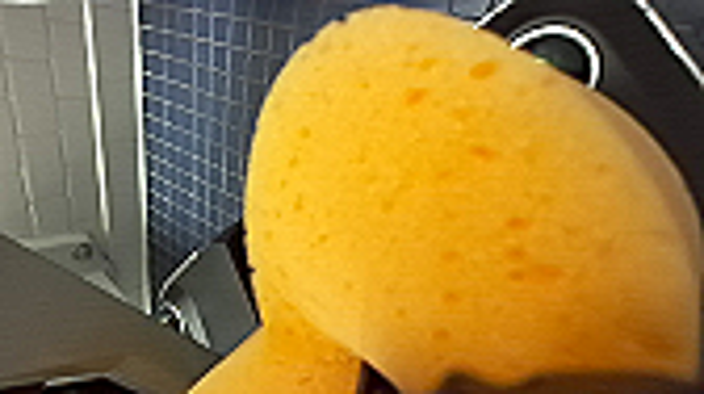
Q1. is the surface at <194, 56> closer than 40 cm to the camera
Return a boolean.
A1. false

Q2. From this vantage point, how far off is the surface at <111, 148>?
A2. Its depth is about 90.5 cm.

Q3. Identify the one closer to the camera: the surface at <48, 186> or the surface at <127, 324>.
A3. Looks like the surface at <127, 324>.

